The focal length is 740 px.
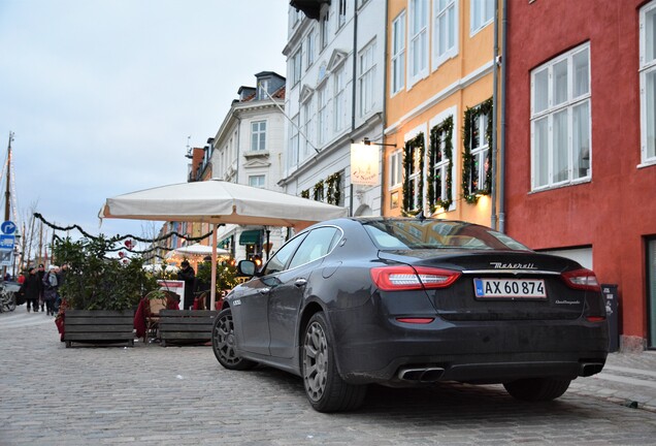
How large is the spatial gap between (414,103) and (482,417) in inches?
608

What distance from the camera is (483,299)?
4828mm

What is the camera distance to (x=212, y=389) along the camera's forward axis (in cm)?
667

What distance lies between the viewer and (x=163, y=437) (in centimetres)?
458

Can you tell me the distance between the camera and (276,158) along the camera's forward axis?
46156mm

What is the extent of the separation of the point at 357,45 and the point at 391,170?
6.11 meters

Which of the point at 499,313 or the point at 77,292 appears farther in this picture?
the point at 77,292

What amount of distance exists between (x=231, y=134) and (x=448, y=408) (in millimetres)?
47620

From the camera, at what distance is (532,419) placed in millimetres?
5238

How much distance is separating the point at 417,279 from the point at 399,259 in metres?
0.24

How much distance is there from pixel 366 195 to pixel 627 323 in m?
13.0

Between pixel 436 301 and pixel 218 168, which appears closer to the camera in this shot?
pixel 436 301

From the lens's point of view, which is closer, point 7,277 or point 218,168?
point 7,277

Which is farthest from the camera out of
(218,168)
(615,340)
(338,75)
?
(218,168)

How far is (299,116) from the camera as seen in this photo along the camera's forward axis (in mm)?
34094

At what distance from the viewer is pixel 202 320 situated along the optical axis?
11.5 meters

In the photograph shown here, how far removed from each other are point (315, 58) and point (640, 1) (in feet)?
69.8

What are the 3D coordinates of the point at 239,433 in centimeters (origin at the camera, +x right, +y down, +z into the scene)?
(-56, 134, 472)

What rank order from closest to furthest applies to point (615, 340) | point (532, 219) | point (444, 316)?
point (444, 316) → point (615, 340) → point (532, 219)

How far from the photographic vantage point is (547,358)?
4918 mm

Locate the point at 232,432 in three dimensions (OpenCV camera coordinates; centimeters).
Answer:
(-61, 134, 476)

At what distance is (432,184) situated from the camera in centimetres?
1827

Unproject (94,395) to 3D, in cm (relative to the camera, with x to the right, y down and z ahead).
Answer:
(-196, 145, 621)
